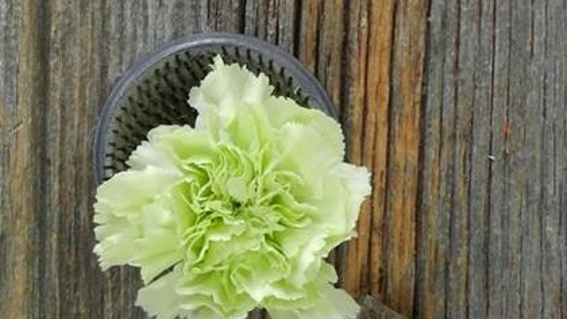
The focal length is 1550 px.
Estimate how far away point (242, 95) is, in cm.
42.7
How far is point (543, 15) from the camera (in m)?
0.483
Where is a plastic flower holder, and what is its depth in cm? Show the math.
Location: (174, 87)
Endpoints: (99, 122), (293, 57)
Size in pixels = sqrt((293 - 99)**2 + (122 - 57)**2) = 205 px
Real size ~ 6.3 cm
Distance from the camera = focal length * real size / size in pixels = 1550 * 6.3 / 205 = 47.6 cm
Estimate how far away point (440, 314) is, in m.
0.488
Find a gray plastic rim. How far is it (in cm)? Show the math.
Location: (188, 45)
Endpoints: (104, 104), (296, 58)
Size in pixels = sqrt((296 - 104)**2 + (104 - 58)**2) = 197 px
Real size ~ 6.0 cm
Distance from the camera = focal length * real size / size in pixels = 1550 * 6.0 / 197 = 47.2 cm
